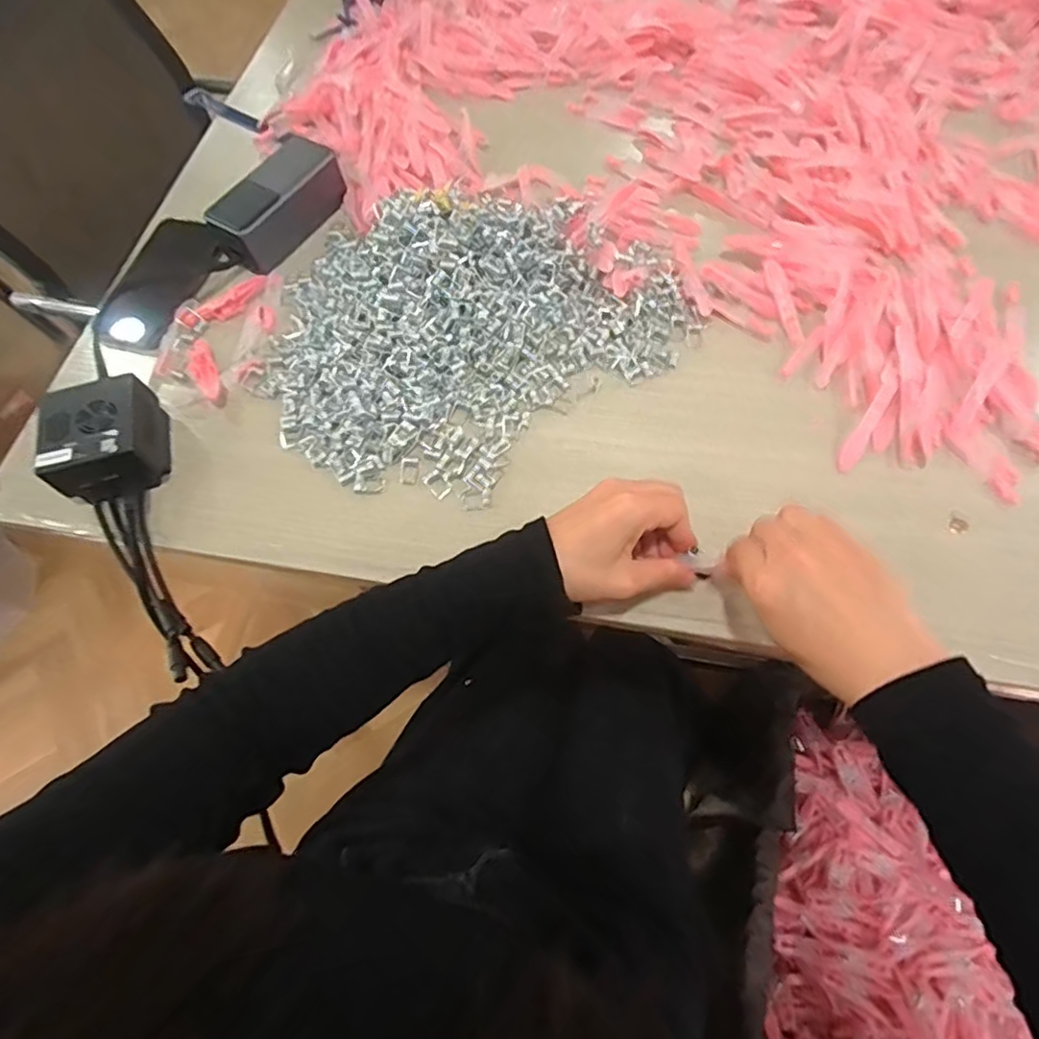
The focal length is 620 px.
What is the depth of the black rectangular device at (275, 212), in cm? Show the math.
Edge pixels: (224, 253), (334, 154)
Actual size ≈ 13.8 cm
Apparent size = sqrt((334 - 224)^2 + (253 - 154)^2) = 148 px
Depth = focal length * actual size / apparent size = 620 * 13.8 / 148 = 57.8 cm
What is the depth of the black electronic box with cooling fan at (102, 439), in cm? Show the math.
Edge pixels: (35, 438), (170, 438)
Actual size ≈ 10.5 cm
Apparent size = 170 - 35 = 135 px
Depth = focal length * actual size / apparent size = 620 * 10.5 / 135 = 48.2 cm
